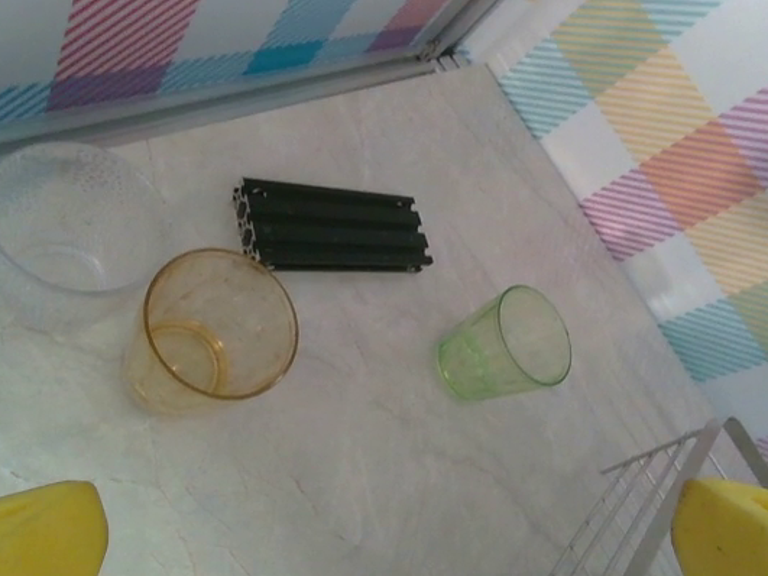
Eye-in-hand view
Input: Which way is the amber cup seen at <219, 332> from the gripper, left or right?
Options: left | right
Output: left
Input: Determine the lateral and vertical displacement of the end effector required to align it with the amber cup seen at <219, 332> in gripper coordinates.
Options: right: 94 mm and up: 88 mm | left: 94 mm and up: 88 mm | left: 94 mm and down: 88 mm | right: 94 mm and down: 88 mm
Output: left: 94 mm and down: 88 mm
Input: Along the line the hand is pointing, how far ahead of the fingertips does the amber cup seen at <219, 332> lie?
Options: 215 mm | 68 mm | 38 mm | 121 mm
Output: 215 mm
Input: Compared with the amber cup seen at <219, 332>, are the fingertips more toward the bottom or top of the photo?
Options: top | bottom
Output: bottom
